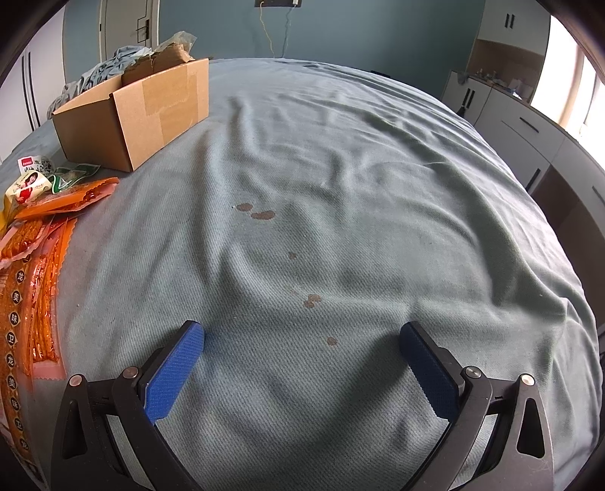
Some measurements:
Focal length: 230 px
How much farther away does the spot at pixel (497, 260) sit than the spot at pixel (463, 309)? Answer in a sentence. The extra depth of the spot at pixel (497, 260) over the spot at pixel (463, 309) is 0.8 inches.
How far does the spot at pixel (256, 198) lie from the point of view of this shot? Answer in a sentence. Relative to the camera, the spot at pixel (256, 198) sits at a depth of 5.9 inches.
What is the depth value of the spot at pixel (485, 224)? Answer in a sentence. In camera coordinates, the spot at pixel (485, 224) has a depth of 6.1 inches.
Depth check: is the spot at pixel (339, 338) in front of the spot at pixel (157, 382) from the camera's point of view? No.
